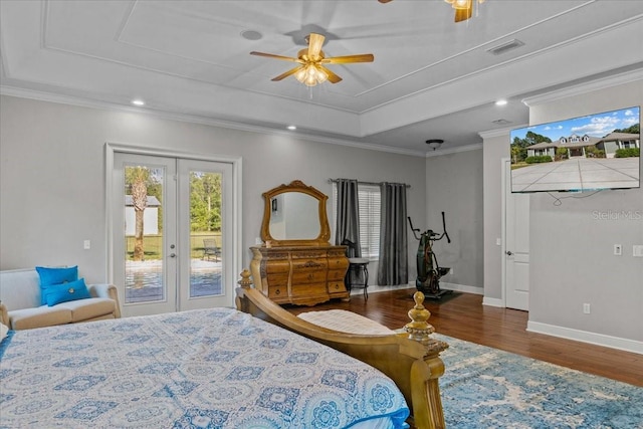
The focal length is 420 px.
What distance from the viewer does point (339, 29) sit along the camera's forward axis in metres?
3.98

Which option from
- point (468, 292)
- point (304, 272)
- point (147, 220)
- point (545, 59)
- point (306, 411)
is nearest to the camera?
point (306, 411)

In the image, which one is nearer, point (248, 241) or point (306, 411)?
point (306, 411)

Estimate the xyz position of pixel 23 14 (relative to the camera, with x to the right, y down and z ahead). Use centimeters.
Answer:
(-255, -171, 362)

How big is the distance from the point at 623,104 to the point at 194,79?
4.83m

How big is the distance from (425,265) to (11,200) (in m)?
5.85

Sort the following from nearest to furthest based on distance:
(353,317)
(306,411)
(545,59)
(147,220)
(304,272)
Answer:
(306,411), (353,317), (545,59), (147,220), (304,272)

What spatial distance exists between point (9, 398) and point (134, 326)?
1114 mm

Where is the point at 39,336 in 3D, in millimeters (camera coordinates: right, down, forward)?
(-1593, 687, 2396)

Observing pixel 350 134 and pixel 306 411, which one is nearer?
pixel 306 411

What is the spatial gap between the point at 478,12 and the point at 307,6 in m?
1.49

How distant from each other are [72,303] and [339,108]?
14.6ft

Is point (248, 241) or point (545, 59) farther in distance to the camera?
point (248, 241)

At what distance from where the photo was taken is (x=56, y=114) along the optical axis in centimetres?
498

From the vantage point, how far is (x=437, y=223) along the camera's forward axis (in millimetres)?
8625

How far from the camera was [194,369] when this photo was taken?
1.78 metres

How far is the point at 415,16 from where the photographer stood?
376 cm

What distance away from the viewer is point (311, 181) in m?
7.17

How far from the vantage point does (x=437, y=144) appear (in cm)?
762

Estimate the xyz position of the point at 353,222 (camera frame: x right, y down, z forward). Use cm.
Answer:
(57, 14, 760)

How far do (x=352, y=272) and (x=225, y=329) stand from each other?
5.13 metres

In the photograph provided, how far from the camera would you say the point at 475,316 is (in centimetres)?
589

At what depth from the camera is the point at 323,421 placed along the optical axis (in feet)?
4.84
